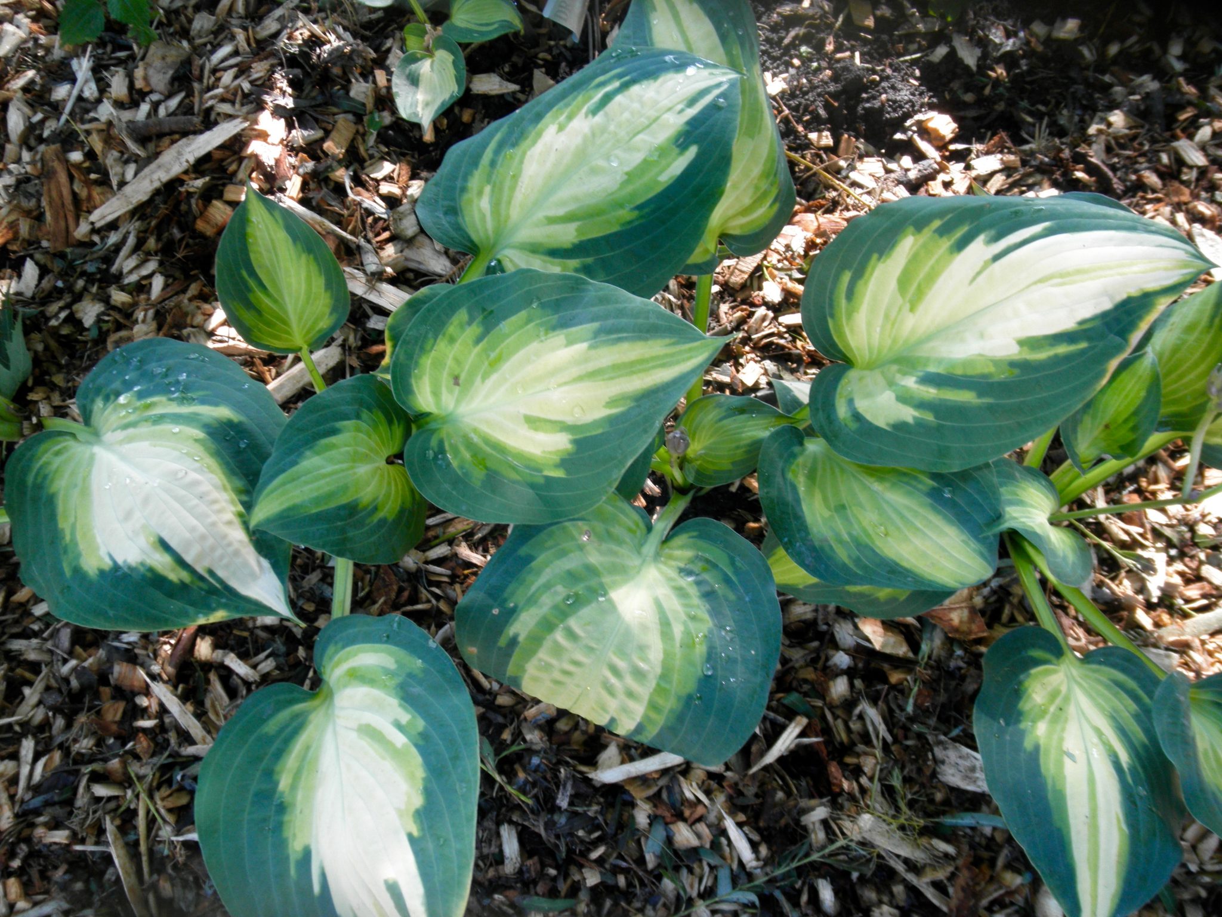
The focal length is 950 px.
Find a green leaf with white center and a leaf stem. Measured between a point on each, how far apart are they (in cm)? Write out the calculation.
Green leaf with white center: pixel (978, 319), depth: about 30.3 cm
Leaf stem: pixel (700, 324), depth: about 39.8 cm
Offset in the image plane: about 8.0 cm
Depth offset = 39.8 - 30.3 = 9.5 cm
Distance = sqrt(offset in the image plane^2 + depth offset^2) = sqrt(8.0^2 + 9.5^2) = 12.4 cm
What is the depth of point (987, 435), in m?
0.297
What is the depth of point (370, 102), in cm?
46.9
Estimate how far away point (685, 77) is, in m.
0.313
